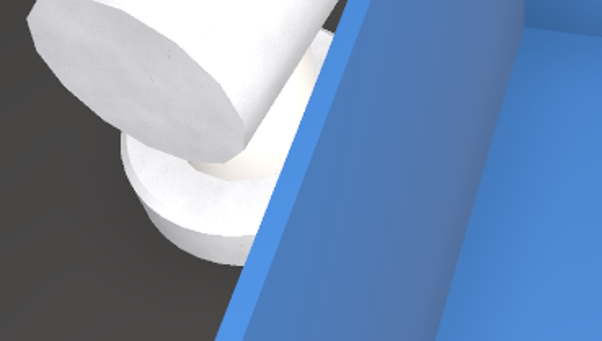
Looking through the camera, the point at (x=105, y=129) is about 55.7cm away.
The camera is separated from the point at (x=294, y=150) by 25.6cm.
The direct distance between the point at (x=10, y=8) and the point at (x=294, y=150) works out to 40.3cm.
The point at (x=563, y=13) sits 52.7cm from the camera.
The image puts the point at (x=302, y=79) at a depth of 45.5cm.
In this image, the depth of the point at (x=310, y=103) is roughly 26.3cm.
The point at (x=43, y=181) sits 54.5cm from the camera.
